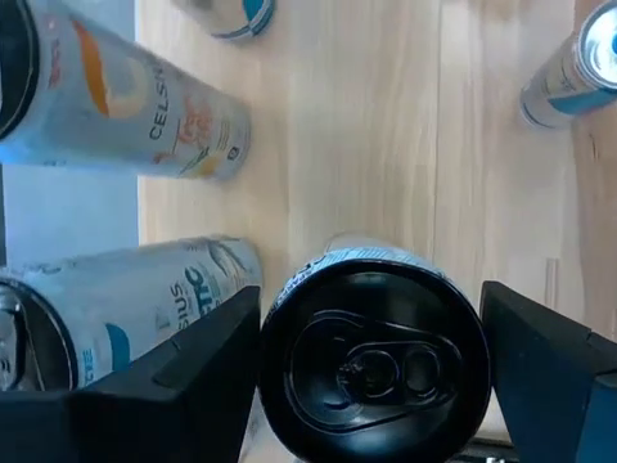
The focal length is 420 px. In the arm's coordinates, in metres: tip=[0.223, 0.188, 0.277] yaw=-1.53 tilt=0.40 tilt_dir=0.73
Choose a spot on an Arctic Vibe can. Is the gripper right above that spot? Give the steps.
Arctic Vibe can: at (39, 327)
Where the gripper would land: (364, 307)
Error right in the picture ≈ -0.092 m
Error up in the picture ≈ -0.007 m
Picture right, in the arm's axes = (cos(yaw), sin(yaw)) = (cos(-1.53), sin(-1.53)) = (0.041, -0.999)
Picture up, in the arm's axes = (-sin(yaw), cos(yaw)) = (0.999, 0.041)
Move = error right · picture right + error up · picture up = -0.092 · (0.041, -0.999) + (-0.007) · (0.999, 0.041) = (-0.011, 0.092) m
Goal = tip + move = (0.223, 0.188) + (-0.011, 0.092) = (0.212, 0.280) m
Length of the move = √((-0.011)² + 0.092²) = 0.093 m
Lined up (within 0.02 m)? 0.093 ≥ 0.02, so no
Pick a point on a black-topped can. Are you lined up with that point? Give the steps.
Black-topped can: at (373, 383)
Where the gripper would land: (364, 307)
Error right in the picture ≈ 0.005 m
Error up in the picture ≈ -0.012 m
Picture right, in the arm's axes = (cos(yaw), sin(yaw)) = (cos(-1.53), sin(-1.53)) = (0.041, -0.999)
Picture up, in the arm's axes = (-sin(yaw), cos(yaw)) = (0.999, 0.041)
Move = error right · picture right + error up · picture up = 0.005 · (0.041, -0.999) + (-0.012) · (0.999, 0.041) = (-0.012, -0.005) m
Goal = tip + move = (0.223, 0.188) + (-0.012, -0.005) = (0.211, 0.183) m
Length of the move = √((-0.012)² + (-0.005)²) = 0.013 m
Lined up (within 0.02 m)? 0.013 < 0.02, so yes
